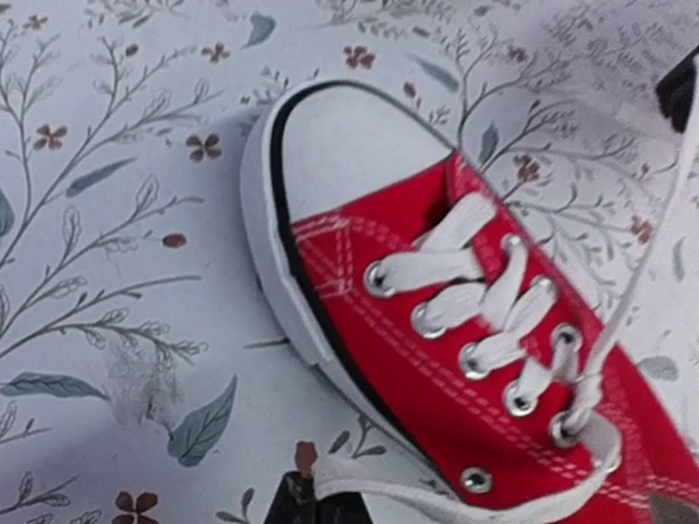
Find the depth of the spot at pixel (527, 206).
0.223 m
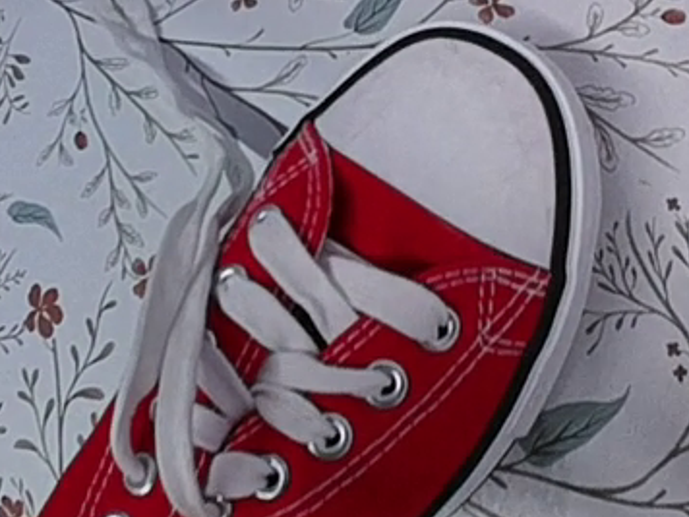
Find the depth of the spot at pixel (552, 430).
0.166 m
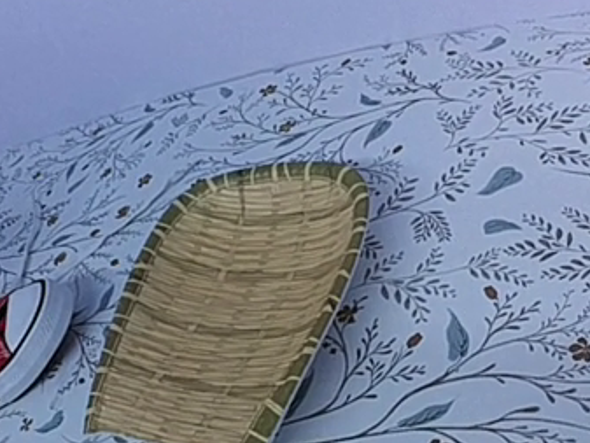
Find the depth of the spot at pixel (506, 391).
0.274 m
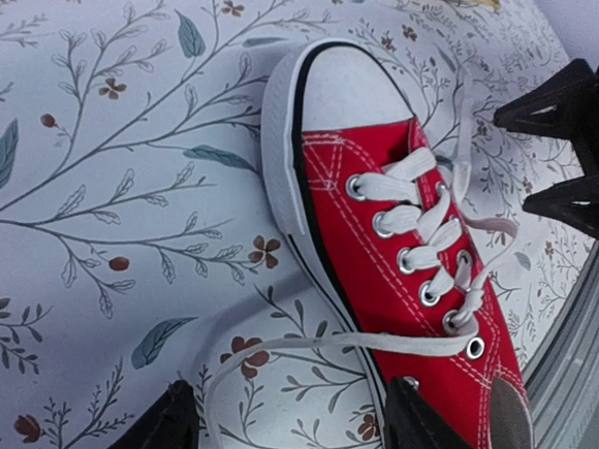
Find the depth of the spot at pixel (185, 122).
0.150 m
